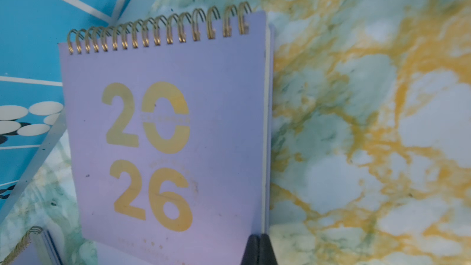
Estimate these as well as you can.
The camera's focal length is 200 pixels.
In a mirrored copy of the camera image, which side of the spiral binding at <36, 229> would the lilac card-covered calendar at <169, 104> appear on: right or left?
left
After trading the spots of the lilac card-covered calendar at <169, 104> and the spiral binding at <36, 229>, which way would the spiral binding at <36, 229> have moved in the picture, right or left?
right
With only the camera's flash as light, would the lilac card-covered calendar at <169, 104> receive less flash light than the spiral binding at <36, 229>?
no
